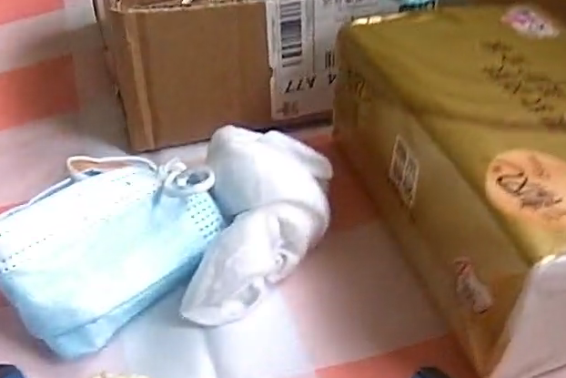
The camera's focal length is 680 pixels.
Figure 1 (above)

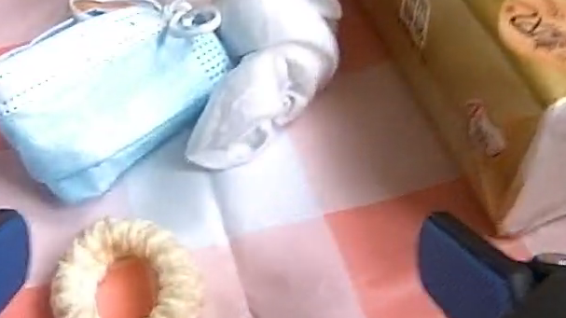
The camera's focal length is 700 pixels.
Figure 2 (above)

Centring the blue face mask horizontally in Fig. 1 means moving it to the right.
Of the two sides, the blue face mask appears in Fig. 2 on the left.
